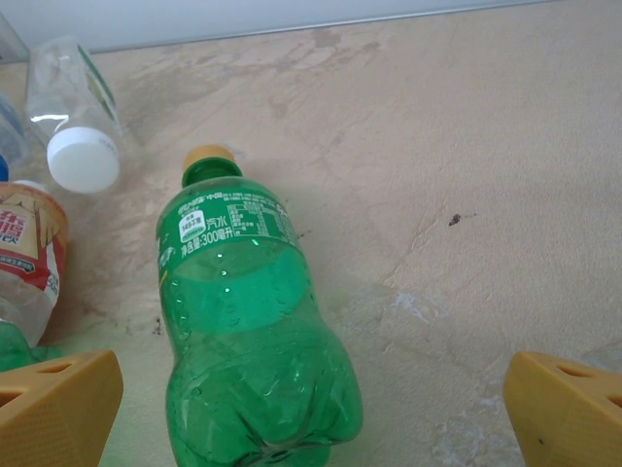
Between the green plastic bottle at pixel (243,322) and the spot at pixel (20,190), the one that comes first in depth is the green plastic bottle at pixel (243,322).
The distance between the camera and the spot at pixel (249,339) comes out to 12.0 cm.
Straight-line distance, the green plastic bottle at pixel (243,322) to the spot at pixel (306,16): 45.0 cm.
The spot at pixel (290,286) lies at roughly 13.8 cm from the camera.
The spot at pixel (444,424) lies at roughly 14.1 cm from the camera.
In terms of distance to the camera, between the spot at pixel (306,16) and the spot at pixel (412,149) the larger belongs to the spot at pixel (306,16).
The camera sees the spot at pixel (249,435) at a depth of 10.6 cm.
